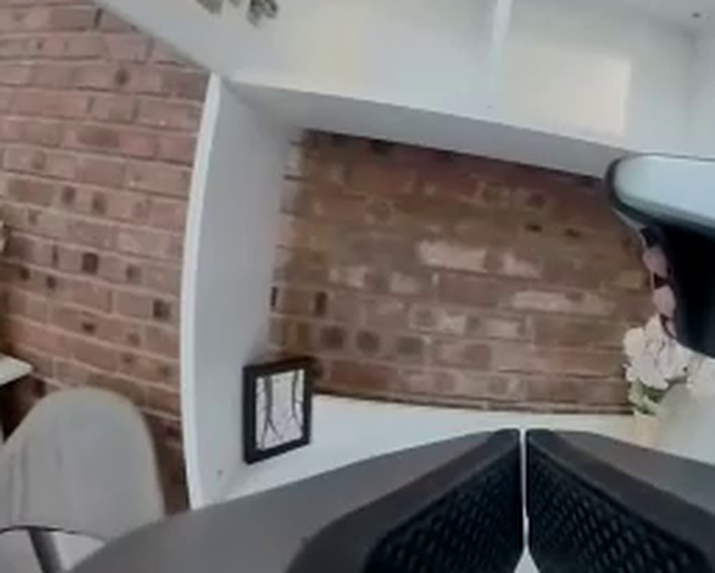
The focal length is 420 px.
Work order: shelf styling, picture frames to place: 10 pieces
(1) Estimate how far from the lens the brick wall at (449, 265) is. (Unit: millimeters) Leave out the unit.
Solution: 725
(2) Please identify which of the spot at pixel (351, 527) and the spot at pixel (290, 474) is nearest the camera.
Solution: spot at pixel (351, 527)
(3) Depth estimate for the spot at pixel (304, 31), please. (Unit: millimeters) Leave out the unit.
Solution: 595
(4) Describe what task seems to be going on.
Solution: A gripper seems to be working at a white shelf unit, though the exact task isn't clear because nothing is visibly held in its jaws.
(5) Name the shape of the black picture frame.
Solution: Rectangular
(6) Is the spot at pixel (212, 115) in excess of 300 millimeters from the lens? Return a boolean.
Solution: True
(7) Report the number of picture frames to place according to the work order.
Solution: The work order lists 10 pieces.
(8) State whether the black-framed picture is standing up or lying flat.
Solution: The black-framed picture is standing up.
